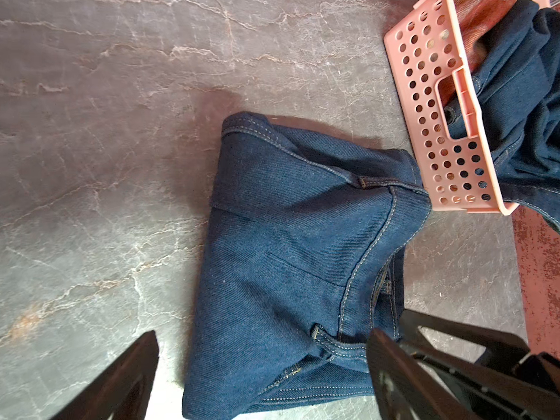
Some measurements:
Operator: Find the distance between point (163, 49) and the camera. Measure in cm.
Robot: 18.6
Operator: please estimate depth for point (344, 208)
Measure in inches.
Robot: 7.0
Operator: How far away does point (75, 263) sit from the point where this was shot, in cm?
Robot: 14.8
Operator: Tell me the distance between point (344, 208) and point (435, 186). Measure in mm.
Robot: 228
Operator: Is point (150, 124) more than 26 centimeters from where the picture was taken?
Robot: no
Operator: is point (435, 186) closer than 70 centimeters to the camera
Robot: yes
